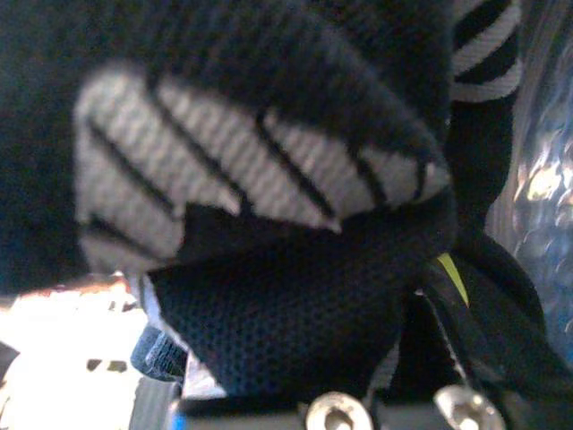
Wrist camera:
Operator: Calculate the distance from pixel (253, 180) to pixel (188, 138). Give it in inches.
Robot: Approx. 0.5 inches.
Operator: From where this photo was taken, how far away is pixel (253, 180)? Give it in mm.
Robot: Approx. 63 millimetres.
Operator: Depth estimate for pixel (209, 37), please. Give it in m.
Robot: Approx. 0.055 metres.
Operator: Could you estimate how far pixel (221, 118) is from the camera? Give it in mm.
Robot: Approx. 58 millimetres.
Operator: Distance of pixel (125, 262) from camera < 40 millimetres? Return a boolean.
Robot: False
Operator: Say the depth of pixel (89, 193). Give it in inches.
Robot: Approx. 2.4 inches.
